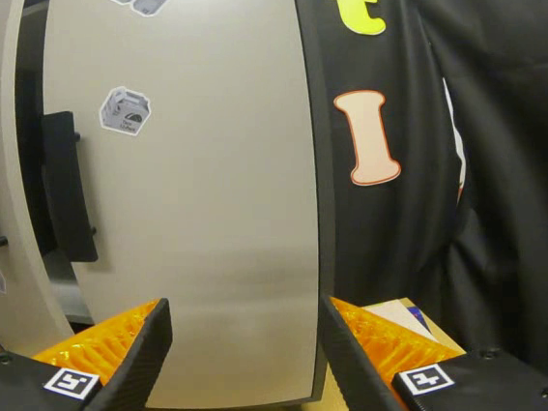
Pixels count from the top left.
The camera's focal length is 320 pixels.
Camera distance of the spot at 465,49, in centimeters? Around 68.4 cm
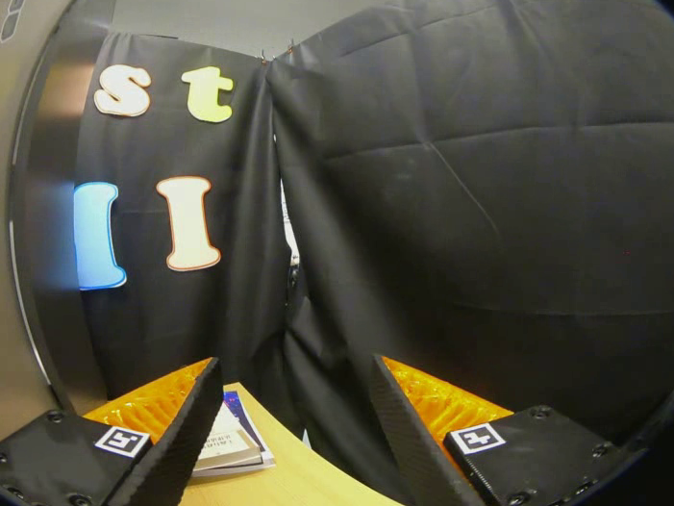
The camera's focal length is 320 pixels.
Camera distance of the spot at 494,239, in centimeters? Around 52.1 cm
